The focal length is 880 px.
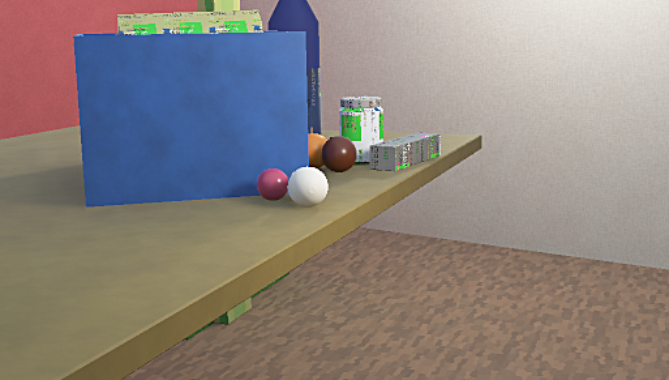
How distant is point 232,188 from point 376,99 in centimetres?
35.3

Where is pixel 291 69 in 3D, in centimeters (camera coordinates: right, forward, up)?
(-5.8, 119.7, 16.2)

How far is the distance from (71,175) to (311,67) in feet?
1.420

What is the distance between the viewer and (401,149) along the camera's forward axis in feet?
4.605

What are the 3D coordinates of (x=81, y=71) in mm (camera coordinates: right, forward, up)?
(-321, 1128, 151)

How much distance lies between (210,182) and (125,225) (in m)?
0.175

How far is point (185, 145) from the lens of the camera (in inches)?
46.37

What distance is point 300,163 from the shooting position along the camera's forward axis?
1222 millimetres

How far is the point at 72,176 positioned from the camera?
1.398 m

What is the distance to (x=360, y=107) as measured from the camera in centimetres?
144.2

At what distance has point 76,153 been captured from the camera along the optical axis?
5.455 ft

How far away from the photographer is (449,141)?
5.676 feet

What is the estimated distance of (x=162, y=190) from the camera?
1.180 meters

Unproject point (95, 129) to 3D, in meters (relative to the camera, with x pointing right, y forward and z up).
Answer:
(-0.308, 1.145, 0.077)

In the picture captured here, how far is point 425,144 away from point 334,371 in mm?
1219

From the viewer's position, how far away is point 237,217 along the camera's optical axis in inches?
42.47
